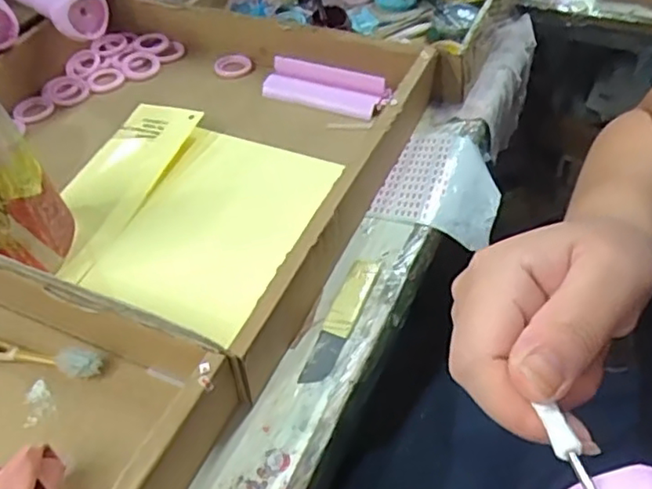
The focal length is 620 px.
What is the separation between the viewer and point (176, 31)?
0.64 meters

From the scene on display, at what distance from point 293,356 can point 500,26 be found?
0.41 meters

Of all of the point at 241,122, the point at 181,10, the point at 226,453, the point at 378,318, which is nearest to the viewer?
the point at 226,453

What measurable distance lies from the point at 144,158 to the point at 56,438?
0.24m

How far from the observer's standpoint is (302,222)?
1.664ft

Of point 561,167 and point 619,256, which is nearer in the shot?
point 619,256

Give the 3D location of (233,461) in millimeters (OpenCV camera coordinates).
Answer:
(-53, 125, 357)

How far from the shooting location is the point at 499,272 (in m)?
0.21

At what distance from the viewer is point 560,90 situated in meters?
0.92

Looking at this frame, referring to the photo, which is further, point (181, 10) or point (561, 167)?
point (561, 167)

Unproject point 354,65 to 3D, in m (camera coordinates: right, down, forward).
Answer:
(0.027, -0.170, 0.590)

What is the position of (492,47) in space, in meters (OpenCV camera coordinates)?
(0.159, -0.188, 0.594)

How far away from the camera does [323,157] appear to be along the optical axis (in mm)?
529

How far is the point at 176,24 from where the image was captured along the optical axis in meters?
0.64

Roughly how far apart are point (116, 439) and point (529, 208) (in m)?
0.78

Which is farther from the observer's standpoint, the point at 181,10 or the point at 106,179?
the point at 181,10

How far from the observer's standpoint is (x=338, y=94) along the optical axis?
572 millimetres

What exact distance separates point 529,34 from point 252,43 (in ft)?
0.94

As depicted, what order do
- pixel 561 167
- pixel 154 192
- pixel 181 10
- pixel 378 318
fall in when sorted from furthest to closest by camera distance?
pixel 561 167 > pixel 181 10 > pixel 154 192 > pixel 378 318

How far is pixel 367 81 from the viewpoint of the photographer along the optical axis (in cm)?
56.3

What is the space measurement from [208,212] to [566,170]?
0.62 metres

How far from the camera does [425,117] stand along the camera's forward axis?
1.866 ft

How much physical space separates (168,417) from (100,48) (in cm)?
47.0
